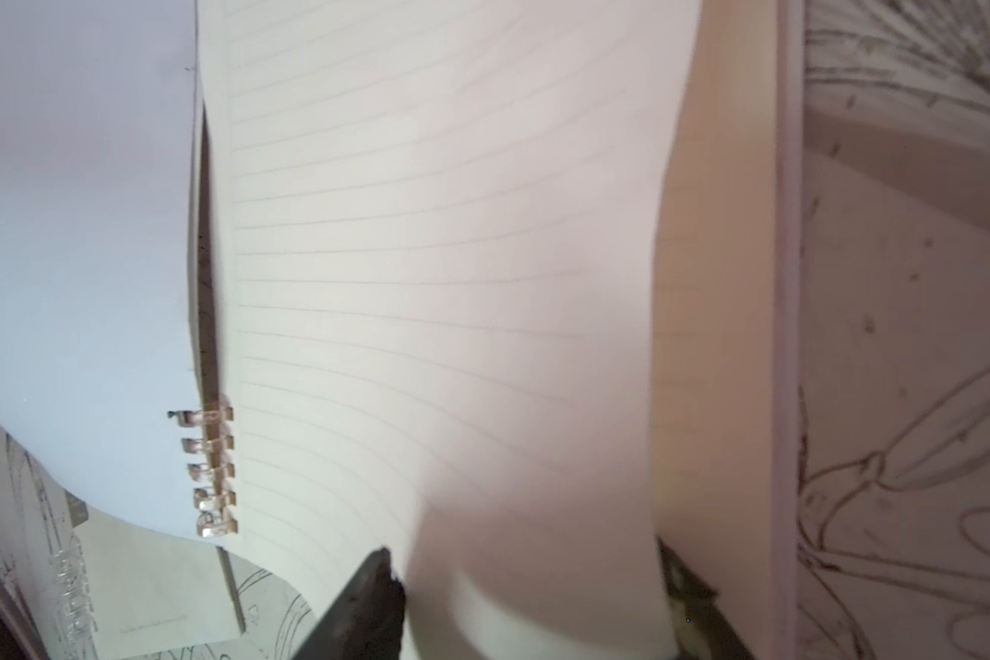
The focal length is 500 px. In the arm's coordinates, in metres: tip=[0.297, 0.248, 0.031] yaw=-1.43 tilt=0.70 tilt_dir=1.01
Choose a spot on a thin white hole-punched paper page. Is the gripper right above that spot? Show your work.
Thin white hole-punched paper page: pixel (448, 15)
Spot straight below the gripper: (577, 528)
Offset right in the picture ≈ -0.014 m
Offset up in the picture ≈ 0.100 m
Picture right, in the arm's axes = (cos(yaw), sin(yaw)) = (cos(-1.43), sin(-1.43)) = (0.140, -0.990)
Picture up, in the arm's axes = (-sin(yaw), cos(yaw)) = (0.990, 0.140)
Move = offset right × picture right + offset up × picture up = -0.014 × (0.140, -0.990) + 0.100 × (0.990, 0.140) = (0.097, 0.028) m
New position = tip + move = (0.297, 0.248) + (0.097, 0.028) = (0.394, 0.276) m
Length of the move = √(0.097² + 0.028²) = 0.101 m
Lined up (within 0.02 m)? 0.101 ≥ 0.02, so no
